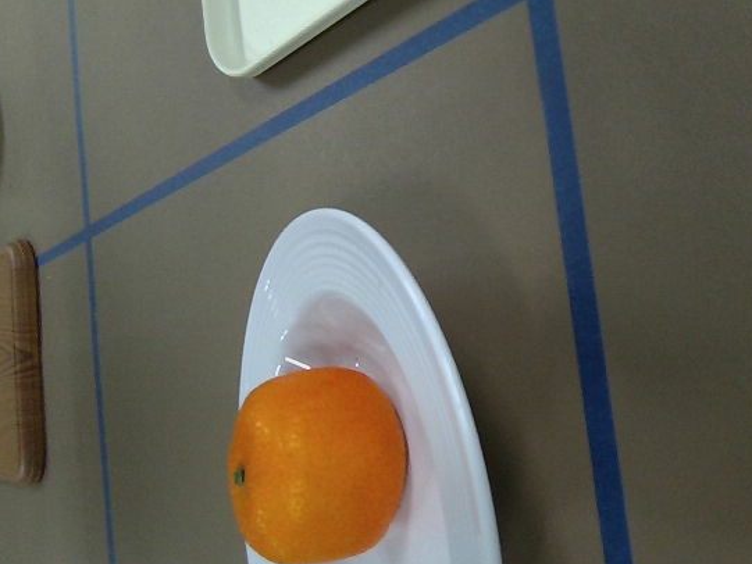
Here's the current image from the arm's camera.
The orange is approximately 6.1 cm in width.
